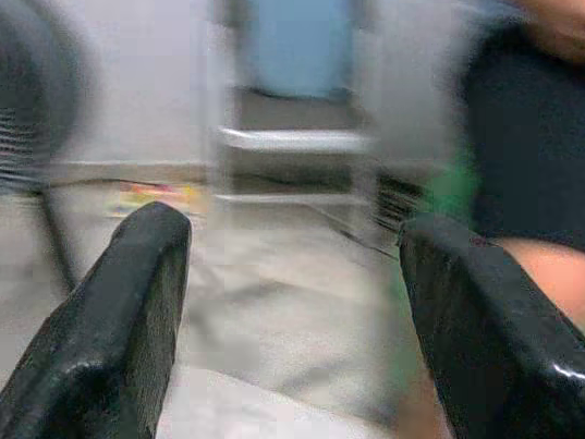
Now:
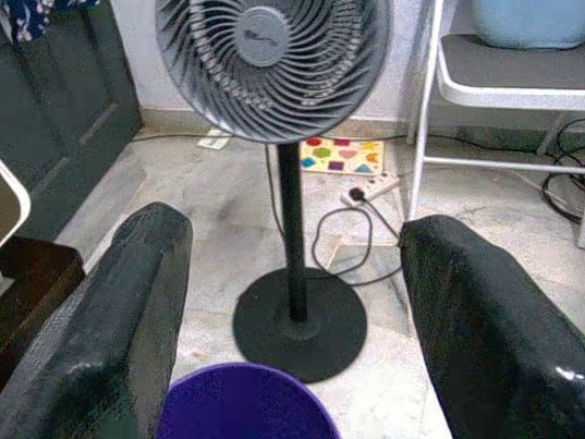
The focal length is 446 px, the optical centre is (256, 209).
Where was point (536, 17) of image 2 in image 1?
[298, 72]
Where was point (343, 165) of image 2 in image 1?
hidden
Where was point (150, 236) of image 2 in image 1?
on the gripper
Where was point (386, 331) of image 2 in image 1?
[192, 368]
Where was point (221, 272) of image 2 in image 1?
[23, 334]
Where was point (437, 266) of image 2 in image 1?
on the gripper
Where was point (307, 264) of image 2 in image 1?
hidden
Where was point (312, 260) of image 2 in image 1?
hidden
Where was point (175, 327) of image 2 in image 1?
on the gripper
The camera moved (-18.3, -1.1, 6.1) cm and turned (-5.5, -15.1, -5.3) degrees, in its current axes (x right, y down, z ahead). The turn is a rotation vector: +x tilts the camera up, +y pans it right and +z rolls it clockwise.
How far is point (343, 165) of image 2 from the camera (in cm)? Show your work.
Same point in image 1: hidden, so can't triangulate
Estimated depth: about 136.7 cm
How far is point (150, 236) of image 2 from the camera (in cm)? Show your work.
Same point in image 1: it moves with the camera, so can't triangulate
Estimated depth: about 7.9 cm
